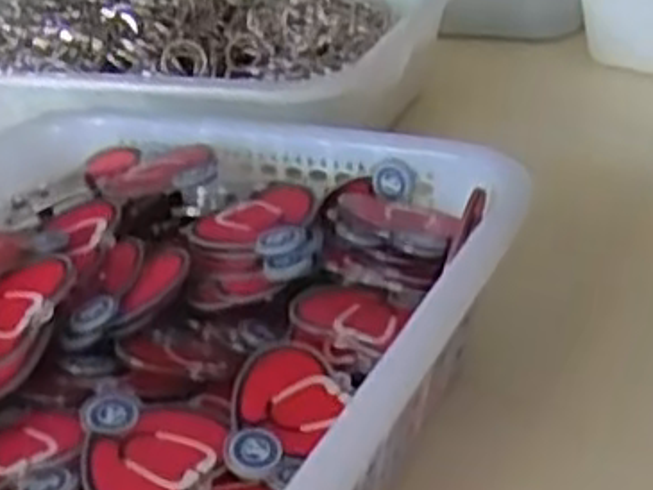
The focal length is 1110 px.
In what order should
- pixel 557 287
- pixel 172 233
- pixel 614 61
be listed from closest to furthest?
1. pixel 172 233
2. pixel 557 287
3. pixel 614 61

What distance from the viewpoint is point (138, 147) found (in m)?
0.52

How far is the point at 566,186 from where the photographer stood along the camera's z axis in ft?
2.07

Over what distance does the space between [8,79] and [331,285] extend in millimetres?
273

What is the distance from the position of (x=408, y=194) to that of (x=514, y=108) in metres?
0.24

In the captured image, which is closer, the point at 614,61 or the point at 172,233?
the point at 172,233

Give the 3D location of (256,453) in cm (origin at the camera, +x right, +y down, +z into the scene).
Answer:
(-2.2, 6.7, 35.3)

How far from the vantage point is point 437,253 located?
41.4cm

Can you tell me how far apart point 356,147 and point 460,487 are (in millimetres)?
149

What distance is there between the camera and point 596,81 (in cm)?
69.2

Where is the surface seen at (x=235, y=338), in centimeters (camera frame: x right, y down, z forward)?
(-3.4, 3.5, 41.5)

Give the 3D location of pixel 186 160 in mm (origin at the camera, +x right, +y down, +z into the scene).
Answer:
(-61, -37, 487)

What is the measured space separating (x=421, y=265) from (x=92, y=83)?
248 mm

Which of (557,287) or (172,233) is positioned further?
(557,287)

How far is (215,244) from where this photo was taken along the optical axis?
0.43 metres

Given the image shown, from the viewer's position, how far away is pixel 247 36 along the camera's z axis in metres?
0.68

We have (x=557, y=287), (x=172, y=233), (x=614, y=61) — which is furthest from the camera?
(x=614, y=61)

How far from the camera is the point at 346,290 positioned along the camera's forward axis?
1.378 feet

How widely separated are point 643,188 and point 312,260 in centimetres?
28.3

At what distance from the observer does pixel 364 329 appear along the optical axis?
1.292 ft

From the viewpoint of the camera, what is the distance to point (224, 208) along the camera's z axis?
0.46 metres

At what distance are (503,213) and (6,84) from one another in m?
0.32
